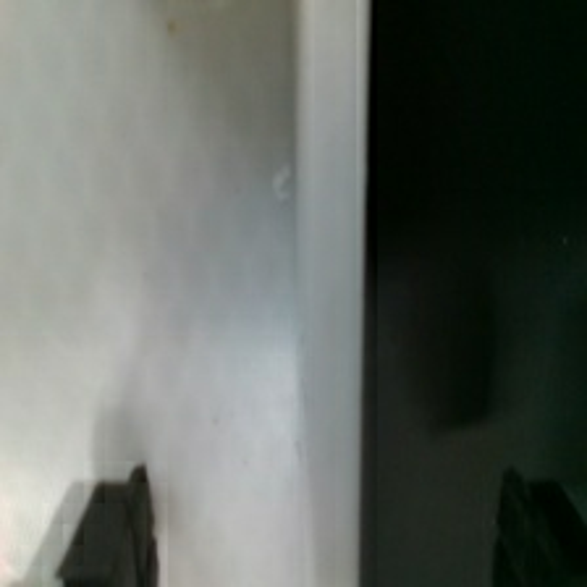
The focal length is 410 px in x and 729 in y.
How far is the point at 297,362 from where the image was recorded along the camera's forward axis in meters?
0.080

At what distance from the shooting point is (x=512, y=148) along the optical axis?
0.071m

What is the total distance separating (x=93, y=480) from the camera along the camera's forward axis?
8.5 centimetres

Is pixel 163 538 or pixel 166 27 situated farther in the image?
pixel 163 538

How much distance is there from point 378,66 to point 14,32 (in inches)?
2.30

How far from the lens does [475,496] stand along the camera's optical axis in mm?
86

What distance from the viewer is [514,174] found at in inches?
2.84

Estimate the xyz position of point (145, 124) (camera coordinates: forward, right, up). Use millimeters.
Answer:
(71, -26, 16)

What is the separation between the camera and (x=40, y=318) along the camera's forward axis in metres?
0.077

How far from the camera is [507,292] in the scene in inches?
3.02

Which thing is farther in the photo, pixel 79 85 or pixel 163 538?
pixel 163 538

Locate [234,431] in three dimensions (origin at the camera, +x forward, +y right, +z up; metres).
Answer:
(0.085, -0.013, -0.016)

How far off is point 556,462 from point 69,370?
98mm

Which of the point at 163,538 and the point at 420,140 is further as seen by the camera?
the point at 163,538

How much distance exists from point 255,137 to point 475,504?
0.061 metres

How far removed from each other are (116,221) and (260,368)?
31mm

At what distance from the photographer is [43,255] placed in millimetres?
74

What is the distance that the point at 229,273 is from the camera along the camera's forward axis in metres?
0.078

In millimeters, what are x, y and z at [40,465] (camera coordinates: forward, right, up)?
(83, -52, -20)

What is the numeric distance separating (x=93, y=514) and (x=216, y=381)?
0.98 inches

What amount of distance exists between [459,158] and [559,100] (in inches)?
0.70
